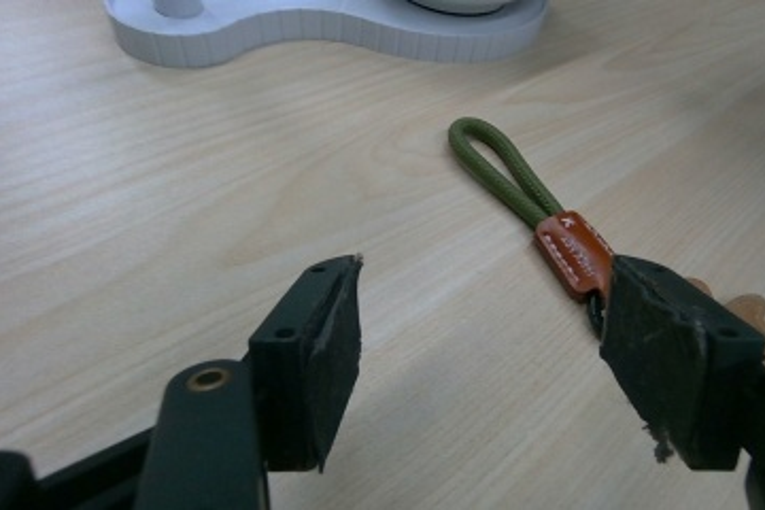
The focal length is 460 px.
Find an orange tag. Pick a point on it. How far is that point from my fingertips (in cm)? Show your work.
Where the fingertips would meet: pixel (485, 285), depth ≈ 11.4 cm
Orange tag: pixel (574, 251), depth ≈ 16.8 cm
Ahead = object depth − fingertip depth = 16.8 − 11.4 = 5.4 cm
Right of the fingertips ≈ 3.7 cm
Down from the fingertips ≈ -0.9 cm
Total distance = √(ahead² + right² + down²) = √(5.4² + 3.7² + (-0.9)²) = 6.6 cm
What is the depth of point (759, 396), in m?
0.07
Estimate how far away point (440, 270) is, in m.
0.17
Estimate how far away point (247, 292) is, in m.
0.15
